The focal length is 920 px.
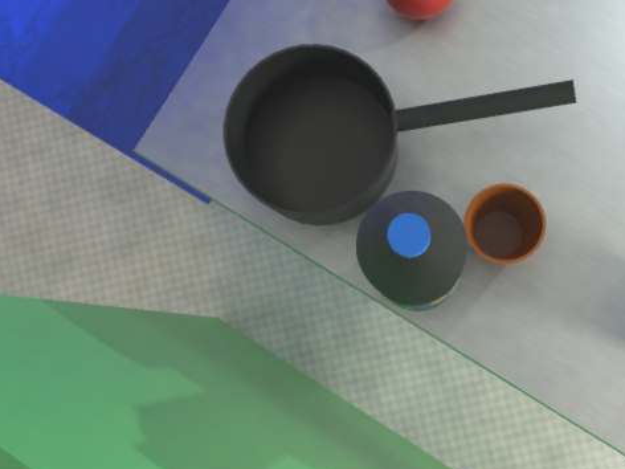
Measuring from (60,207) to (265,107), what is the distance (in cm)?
107.1

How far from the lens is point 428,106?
0.869m

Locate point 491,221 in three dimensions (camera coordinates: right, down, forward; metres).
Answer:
(0.185, -0.013, 0.942)

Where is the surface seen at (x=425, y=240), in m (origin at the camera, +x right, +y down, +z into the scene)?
(0.079, 0.004, 0.643)

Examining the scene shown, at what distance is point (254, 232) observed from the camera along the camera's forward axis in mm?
1882

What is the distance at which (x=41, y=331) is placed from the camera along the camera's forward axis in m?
0.893

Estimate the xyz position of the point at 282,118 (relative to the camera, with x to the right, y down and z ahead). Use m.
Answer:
(-0.032, -0.124, 0.984)

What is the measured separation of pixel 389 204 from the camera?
27.90 inches

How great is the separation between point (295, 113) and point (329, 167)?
7.0 cm

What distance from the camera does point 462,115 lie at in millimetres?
859

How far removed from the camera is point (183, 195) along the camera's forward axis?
191.1cm

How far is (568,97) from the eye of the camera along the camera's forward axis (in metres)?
0.829

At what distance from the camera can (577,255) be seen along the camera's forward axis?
931mm

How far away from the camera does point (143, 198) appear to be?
1.921 m
